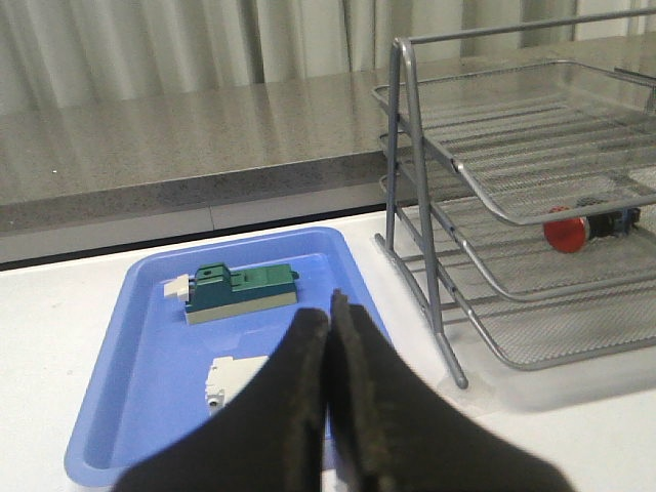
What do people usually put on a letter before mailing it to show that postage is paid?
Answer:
A postage stamp
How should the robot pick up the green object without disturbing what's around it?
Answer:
Grip its sides gently and lift straight up
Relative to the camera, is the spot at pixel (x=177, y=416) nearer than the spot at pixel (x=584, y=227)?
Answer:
yes
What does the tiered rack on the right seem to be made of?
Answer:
It seems to be made of metal, with wire mesh shelves.
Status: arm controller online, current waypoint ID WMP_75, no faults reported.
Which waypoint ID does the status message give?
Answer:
The current waypoint ID is WMP_75.
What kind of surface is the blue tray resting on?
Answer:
A white tabletop
